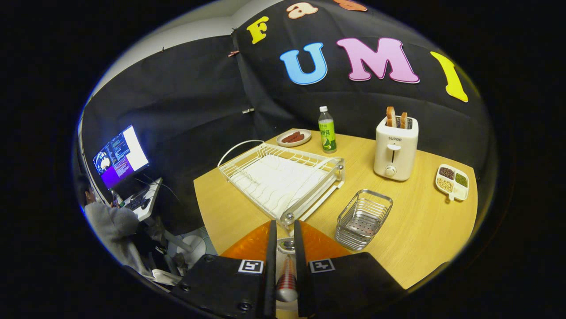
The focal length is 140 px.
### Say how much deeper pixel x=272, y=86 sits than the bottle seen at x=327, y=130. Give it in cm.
Around 36.5 cm.

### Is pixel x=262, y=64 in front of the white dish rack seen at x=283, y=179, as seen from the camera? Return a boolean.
False

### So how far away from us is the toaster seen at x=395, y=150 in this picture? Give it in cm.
Around 29.6 cm.

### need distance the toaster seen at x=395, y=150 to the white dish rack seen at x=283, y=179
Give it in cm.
Around 36.4 cm.

